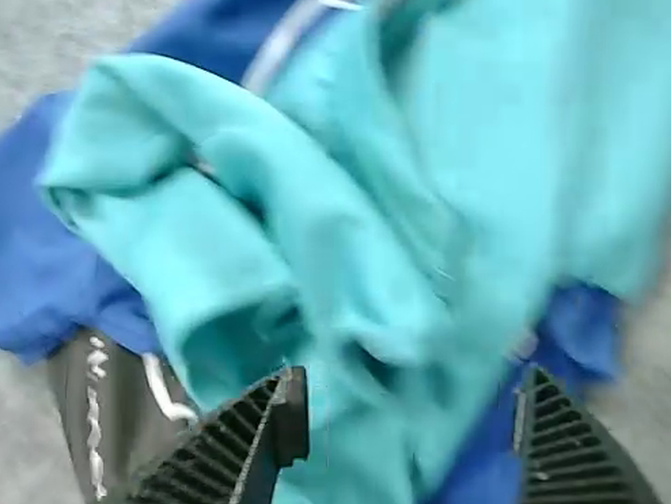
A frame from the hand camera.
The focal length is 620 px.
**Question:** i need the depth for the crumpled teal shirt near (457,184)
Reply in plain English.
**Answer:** Roughly 20.5cm.

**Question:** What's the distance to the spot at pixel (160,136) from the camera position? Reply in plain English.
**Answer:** I'd estimate 20.7cm.

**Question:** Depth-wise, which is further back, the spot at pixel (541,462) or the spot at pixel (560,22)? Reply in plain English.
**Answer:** The spot at pixel (560,22) is further away.

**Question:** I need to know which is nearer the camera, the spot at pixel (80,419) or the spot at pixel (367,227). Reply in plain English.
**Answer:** the spot at pixel (367,227)

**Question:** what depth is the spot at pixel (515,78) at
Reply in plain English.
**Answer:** It's 20.7cm away.

